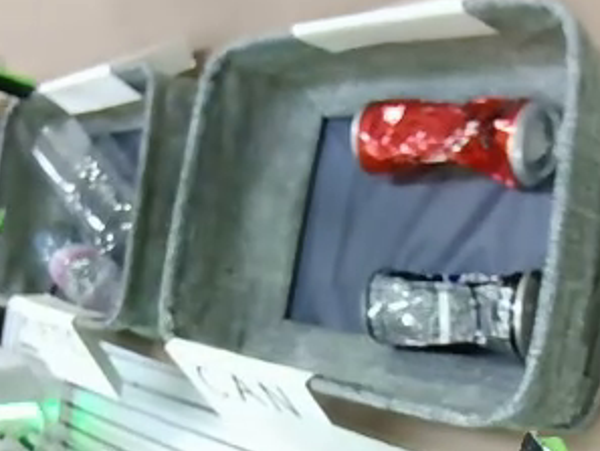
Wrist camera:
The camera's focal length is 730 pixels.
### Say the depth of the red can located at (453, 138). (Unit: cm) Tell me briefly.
44.8 centimetres, roughly.

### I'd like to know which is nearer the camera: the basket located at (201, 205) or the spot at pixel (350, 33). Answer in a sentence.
The spot at pixel (350, 33) is nearer.

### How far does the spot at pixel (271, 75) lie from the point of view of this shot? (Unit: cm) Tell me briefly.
About 55.6 centimetres.

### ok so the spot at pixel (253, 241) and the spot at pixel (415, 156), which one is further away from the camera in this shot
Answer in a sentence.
I think the spot at pixel (253, 241).

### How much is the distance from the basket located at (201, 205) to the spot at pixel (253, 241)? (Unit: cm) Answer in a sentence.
It comes to 5.5 centimetres.

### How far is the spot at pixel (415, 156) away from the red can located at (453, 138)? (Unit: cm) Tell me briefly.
3.0 centimetres

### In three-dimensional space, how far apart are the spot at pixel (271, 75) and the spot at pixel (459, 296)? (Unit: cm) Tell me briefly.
Somewhere around 23.4 centimetres.

